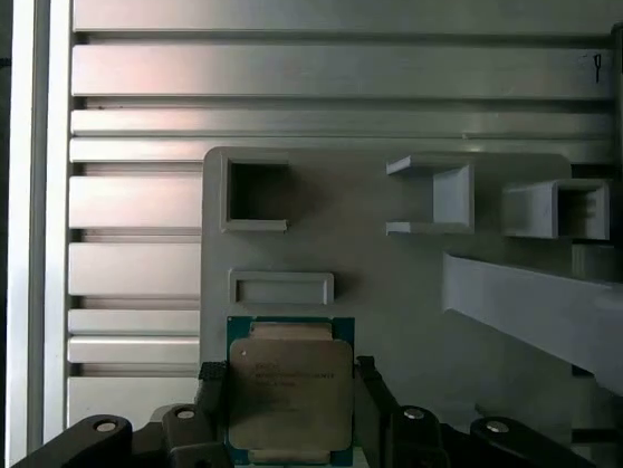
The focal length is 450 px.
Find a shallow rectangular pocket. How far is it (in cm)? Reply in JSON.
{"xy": [280, 287], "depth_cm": 24.6}
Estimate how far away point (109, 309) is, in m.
0.263
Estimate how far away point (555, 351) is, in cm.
16.3
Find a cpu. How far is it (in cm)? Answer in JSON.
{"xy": [291, 388], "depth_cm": 15.0}
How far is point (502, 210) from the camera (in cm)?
25.8
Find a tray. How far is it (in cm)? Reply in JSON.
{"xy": [400, 290], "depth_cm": 25.7}
